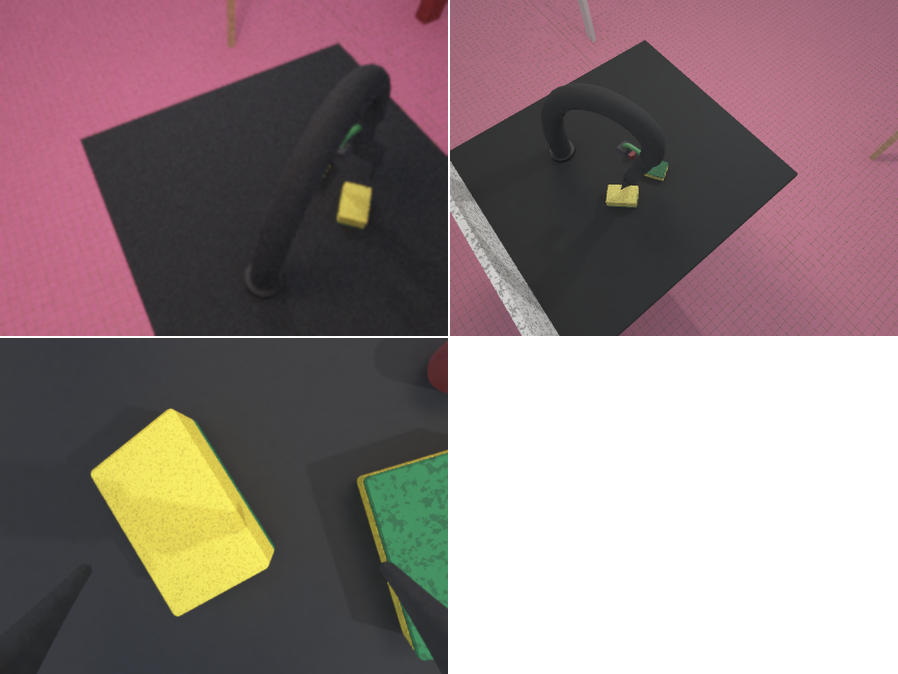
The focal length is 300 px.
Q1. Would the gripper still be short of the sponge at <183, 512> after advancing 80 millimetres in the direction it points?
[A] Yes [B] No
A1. [B] No

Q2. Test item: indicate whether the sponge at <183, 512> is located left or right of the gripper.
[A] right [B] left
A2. [B] left

